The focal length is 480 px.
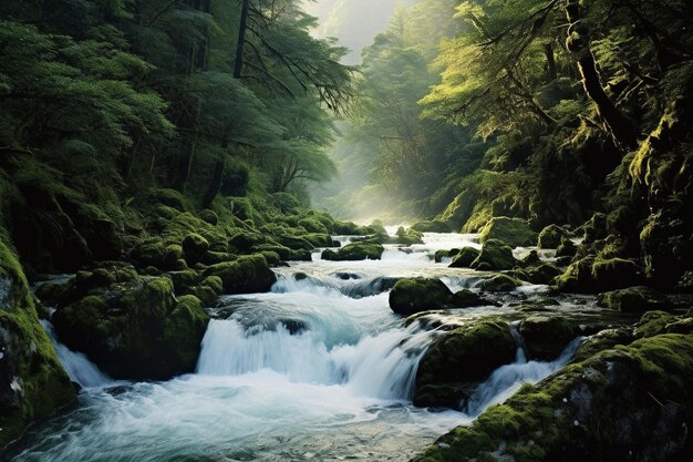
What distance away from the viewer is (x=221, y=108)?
53.4 ft

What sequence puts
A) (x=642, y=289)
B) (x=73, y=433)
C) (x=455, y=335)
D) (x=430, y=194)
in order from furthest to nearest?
(x=430, y=194), (x=642, y=289), (x=455, y=335), (x=73, y=433)

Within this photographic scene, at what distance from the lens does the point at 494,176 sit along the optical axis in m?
21.4

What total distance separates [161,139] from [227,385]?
32.6 ft

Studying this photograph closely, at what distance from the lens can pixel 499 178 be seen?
21016mm

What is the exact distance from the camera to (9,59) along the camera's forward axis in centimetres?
695

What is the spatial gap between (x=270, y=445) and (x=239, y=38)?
56.0 feet

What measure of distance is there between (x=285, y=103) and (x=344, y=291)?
15.3 m

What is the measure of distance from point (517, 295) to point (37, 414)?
29.2ft

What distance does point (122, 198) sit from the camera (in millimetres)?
14883

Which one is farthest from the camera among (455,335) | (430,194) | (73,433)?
(430,194)

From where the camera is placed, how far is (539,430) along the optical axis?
3105 millimetres

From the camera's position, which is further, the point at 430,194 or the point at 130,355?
the point at 430,194

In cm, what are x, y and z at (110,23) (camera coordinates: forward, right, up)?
(1348, -667, 584)

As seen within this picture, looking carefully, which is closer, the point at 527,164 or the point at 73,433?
the point at 73,433

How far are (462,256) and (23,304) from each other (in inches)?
469

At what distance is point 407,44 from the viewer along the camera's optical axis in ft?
154

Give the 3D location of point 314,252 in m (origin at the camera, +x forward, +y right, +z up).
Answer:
(18.70, -1.24, -0.82)

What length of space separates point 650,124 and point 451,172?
26229 mm

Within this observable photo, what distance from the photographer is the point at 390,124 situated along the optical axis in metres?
40.0

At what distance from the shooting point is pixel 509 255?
14.4 meters

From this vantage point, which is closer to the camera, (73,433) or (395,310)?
(73,433)

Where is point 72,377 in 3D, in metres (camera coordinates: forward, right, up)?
(6.91, -3.96, -2.11)
